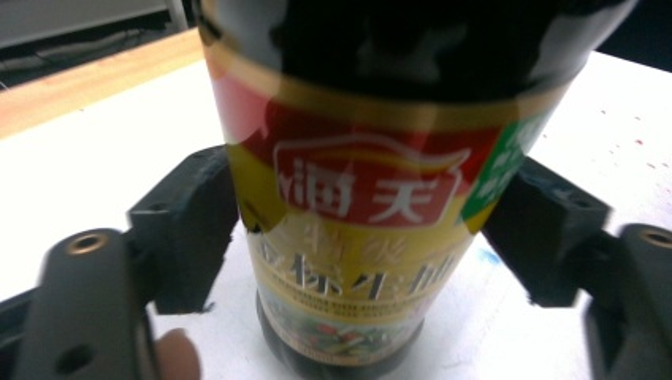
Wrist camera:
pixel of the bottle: (373, 206)
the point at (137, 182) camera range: 198 mm
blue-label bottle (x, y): Not in frame
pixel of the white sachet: Not in the image
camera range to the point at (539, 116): 43 mm
